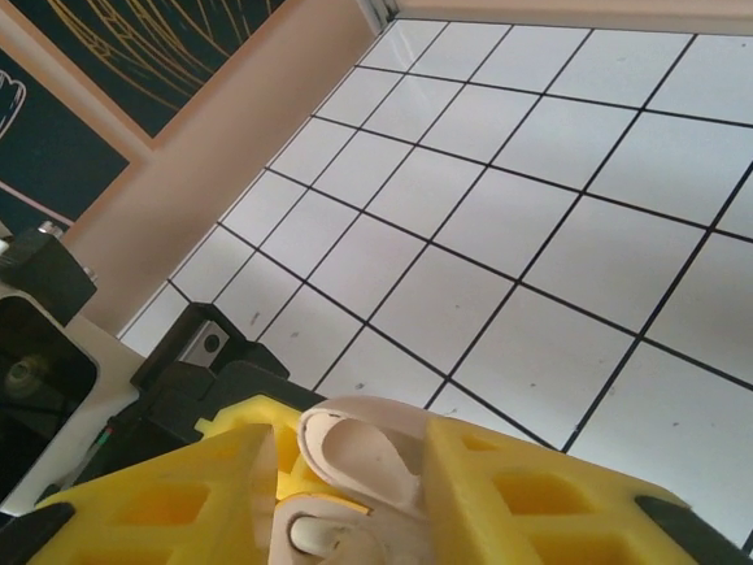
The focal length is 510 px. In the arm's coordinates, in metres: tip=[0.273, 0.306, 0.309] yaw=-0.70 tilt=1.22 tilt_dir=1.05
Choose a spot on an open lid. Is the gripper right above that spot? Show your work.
Open lid: at (357, 455)
Going straight down, the gripper lands at: (369, 462)
Error right in the image ≈ -0.003 m
Error up in the image ≈ 0.002 m
Image right, in the arm's axes = (cos(yaw), sin(yaw)) = (cos(-0.70), sin(-0.70)) = (0.765, -0.644)
Image up, in the arm's axes = (-sin(yaw), cos(yaw)) = (0.644, 0.765)
Move = error right × image right + error up × image up = -0.003 × (0.765, -0.644) + 0.002 × (0.644, 0.765) = (-0.001, 0.003) m
New position = tip + move = (0.273, 0.306) + (-0.001, 0.003) = (0.272, 0.309) m
Length of the move = √((-0.001)² + 0.003²) = 0.003 m
Lined up (within 0.02 m)? 0.003 < 0.02, so yes
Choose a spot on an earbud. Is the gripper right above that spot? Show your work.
Earbud: at (318, 538)
Going straight down, the gripper lands at: (369, 462)
Error right in the image ≈ -0.014 m
Error up in the image ≈ -0.012 m
Image right, in the arm's axes = (cos(yaw), sin(yaw)) = (cos(-0.70), sin(-0.70)) = (0.765, -0.644)
Image up, in the arm's axes = (-sin(yaw), cos(yaw)) = (0.644, 0.765)
Move = error right × image right + error up × image up = -0.014 × (0.765, -0.644) + (-0.012) × (0.644, 0.765) = (-0.018, 0.000) m
New position = tip + move = (0.273, 0.306) + (-0.018, 0.000) = (0.255, 0.306) m
Length of the move = √((-0.018)² + 0.000²) = 0.018 m
Lined up (within 0.02 m)? 0.018 < 0.02, so yes
